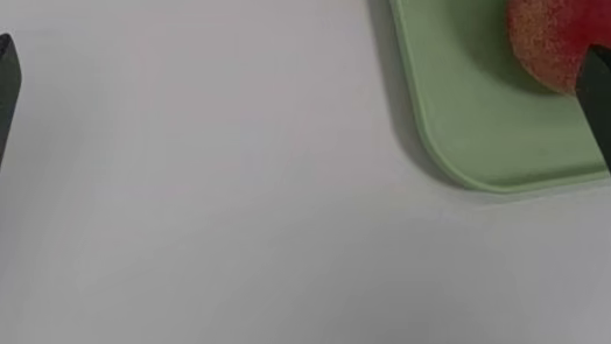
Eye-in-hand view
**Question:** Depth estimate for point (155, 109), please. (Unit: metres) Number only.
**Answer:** 0.302

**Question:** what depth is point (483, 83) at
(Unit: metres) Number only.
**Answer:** 0.334

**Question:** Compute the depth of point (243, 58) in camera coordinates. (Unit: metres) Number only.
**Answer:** 0.313

